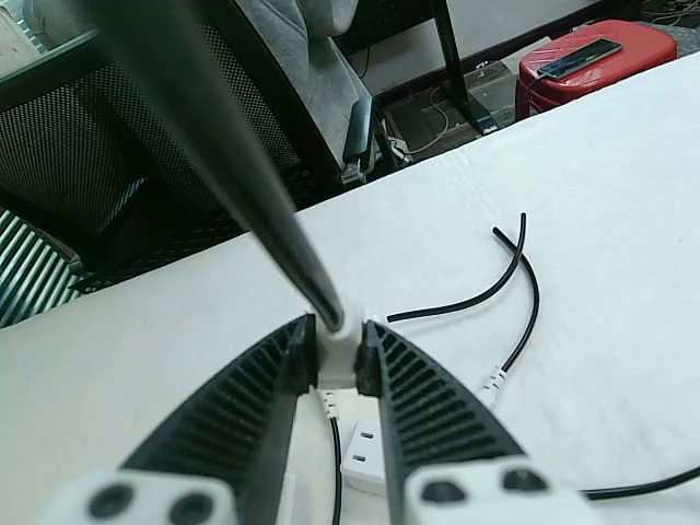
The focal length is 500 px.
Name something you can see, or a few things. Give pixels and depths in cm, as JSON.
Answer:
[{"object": "two-prong plug", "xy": [337, 360], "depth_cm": 13.0}]

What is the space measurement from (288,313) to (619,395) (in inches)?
8.33

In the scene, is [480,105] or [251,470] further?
[480,105]

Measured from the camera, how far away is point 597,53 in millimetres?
892

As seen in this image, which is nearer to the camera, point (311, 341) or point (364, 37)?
point (311, 341)

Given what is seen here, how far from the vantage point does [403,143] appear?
1.414 meters

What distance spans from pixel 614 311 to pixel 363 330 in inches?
7.81

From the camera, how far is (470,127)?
4.444ft

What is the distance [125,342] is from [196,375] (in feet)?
0.322

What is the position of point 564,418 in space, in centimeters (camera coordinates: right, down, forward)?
(10.6, 7.8, 23.9)

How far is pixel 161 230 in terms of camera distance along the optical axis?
0.753 meters

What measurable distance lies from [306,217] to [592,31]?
823 mm

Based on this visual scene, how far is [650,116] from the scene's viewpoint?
365 millimetres

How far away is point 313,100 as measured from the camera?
643 millimetres

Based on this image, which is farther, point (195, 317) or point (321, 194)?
point (321, 194)

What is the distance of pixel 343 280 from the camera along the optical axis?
364 mm

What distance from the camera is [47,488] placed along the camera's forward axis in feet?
1.091

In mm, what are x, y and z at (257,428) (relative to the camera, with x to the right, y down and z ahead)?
(-16, 32, 91)
